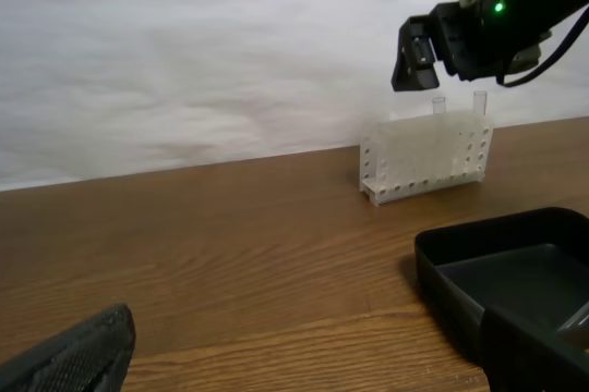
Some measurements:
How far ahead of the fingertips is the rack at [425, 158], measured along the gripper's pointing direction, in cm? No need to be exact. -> 39
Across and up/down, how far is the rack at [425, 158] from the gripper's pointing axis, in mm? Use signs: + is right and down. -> 141, 93
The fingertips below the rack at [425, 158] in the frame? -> yes
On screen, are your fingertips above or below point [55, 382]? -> above
